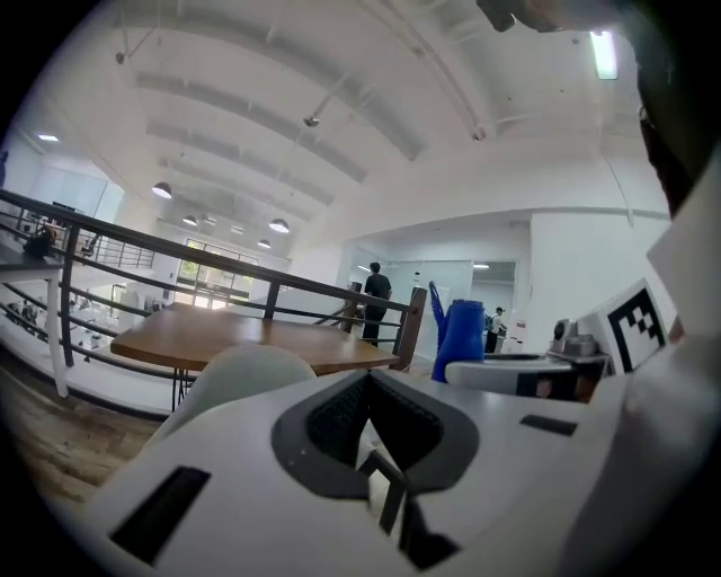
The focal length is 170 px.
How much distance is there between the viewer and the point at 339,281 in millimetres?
4145

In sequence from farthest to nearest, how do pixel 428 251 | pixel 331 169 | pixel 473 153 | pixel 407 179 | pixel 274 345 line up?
pixel 428 251 > pixel 331 169 > pixel 407 179 > pixel 473 153 > pixel 274 345

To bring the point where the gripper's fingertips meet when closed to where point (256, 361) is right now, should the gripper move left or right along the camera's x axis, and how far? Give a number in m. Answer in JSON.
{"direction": "left", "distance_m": 0.269}

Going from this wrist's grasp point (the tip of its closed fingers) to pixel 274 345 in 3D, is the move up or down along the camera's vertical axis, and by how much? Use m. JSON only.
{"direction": "down", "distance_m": 0.154}

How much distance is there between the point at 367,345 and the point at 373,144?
136.59 inches

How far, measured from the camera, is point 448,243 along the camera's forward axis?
386.1cm

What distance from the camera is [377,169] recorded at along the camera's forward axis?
10.799 ft

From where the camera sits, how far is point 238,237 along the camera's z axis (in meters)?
5.551

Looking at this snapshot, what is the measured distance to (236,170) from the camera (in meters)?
3.463

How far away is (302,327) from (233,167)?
516.3 cm

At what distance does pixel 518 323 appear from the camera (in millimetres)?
2071

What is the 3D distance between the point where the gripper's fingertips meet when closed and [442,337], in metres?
0.075

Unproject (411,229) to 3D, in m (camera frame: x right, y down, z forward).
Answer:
(0.741, -0.903, 2.503)

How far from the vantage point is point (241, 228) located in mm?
5544

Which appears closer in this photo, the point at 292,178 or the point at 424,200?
the point at 424,200

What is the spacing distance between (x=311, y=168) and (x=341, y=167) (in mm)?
809

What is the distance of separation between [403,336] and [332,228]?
3.384 m

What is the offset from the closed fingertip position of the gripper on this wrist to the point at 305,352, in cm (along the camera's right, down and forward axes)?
(-21.8, 18.1, 47.7)

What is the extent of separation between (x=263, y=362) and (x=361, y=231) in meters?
3.193

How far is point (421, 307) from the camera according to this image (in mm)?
2082

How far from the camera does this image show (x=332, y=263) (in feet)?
14.122

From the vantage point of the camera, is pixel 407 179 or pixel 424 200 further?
pixel 407 179

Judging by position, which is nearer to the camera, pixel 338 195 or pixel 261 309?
pixel 261 309

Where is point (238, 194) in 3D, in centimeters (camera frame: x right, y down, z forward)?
(-385.8, -289.3, 420.6)

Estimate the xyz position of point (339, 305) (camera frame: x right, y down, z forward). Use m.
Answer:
(-0.431, 0.326, 3.071)

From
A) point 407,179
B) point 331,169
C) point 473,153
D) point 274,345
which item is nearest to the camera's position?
point 274,345

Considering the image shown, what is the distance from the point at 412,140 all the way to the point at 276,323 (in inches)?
130.63
